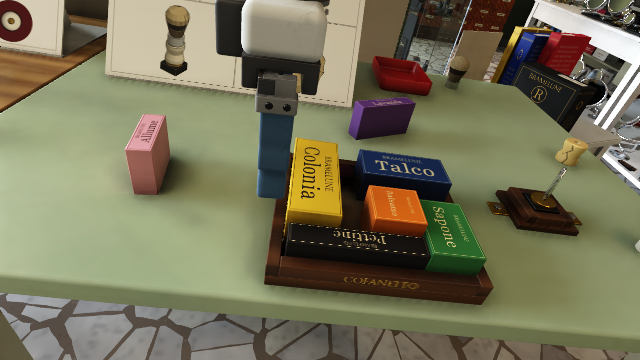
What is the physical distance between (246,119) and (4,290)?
0.350 m

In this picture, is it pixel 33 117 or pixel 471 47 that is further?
pixel 471 47

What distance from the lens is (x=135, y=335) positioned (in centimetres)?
100.5

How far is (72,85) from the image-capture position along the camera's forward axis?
0.550 m

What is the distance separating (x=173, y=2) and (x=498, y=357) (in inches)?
51.38

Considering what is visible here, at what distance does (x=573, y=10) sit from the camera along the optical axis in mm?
2698

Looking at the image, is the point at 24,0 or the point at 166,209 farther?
the point at 24,0

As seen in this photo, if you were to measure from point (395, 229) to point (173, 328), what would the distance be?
0.955 m

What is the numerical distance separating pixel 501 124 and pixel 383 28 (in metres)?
0.461

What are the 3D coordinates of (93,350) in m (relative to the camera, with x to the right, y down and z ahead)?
(-0.616, 0.464, 0.956)

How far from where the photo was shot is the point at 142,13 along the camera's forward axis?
0.580 metres

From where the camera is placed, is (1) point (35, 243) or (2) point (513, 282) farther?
(2) point (513, 282)

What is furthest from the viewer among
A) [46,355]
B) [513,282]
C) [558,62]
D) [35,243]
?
[558,62]

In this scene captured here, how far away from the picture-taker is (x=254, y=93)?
0.614 m

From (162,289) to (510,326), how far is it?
312 millimetres

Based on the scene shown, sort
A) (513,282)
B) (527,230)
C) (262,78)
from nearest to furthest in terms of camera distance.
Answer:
(262,78)
(513,282)
(527,230)

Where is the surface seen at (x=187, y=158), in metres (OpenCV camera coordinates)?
(-0.168, -0.027, 0.446)

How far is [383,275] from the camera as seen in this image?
1.014ft

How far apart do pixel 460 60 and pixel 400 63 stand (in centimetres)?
13.5

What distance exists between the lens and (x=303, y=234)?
0.308 meters

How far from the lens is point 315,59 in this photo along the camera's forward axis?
0.207 meters

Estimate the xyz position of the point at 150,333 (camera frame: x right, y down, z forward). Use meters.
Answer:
(-0.490, 0.443, 1.016)

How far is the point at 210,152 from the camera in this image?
46.5 cm
